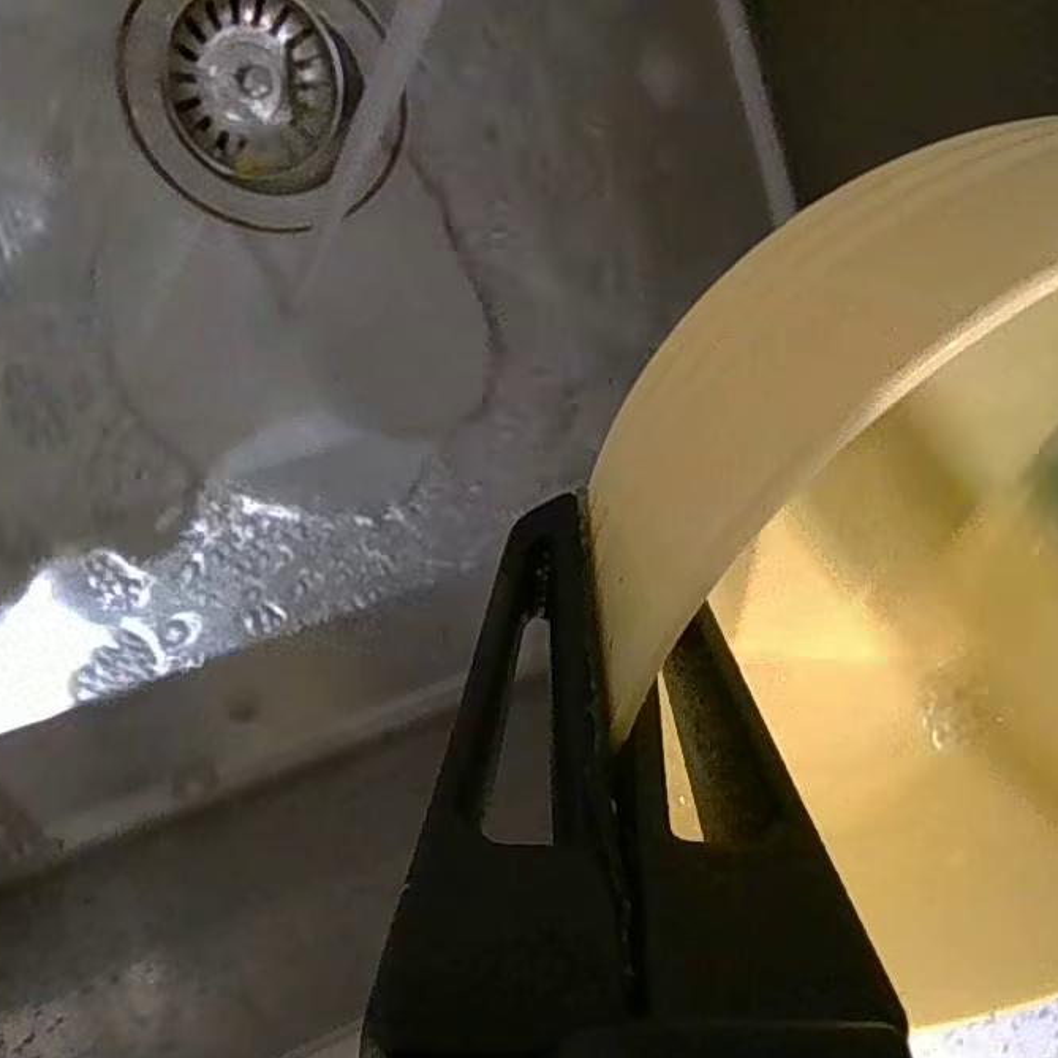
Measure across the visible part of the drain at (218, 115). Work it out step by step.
True size ≈ 9.3 cm
Edge pixels: (127, 115), (348, 115)
Size in pixels = 348 - 127 = 221 px
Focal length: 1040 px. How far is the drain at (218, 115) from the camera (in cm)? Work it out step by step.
Distance from the camera = focal length · true size / size in pixels = 1040 · 9.3 / 221 = 43.8 cm
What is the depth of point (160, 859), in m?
0.372
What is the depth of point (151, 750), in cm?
42.2
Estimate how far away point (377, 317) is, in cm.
46.2
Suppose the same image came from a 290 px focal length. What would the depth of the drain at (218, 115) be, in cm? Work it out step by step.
Distance from the camera = focal length · true size / size in pixels = 290 · 9.3 / 221 = 12.2 cm
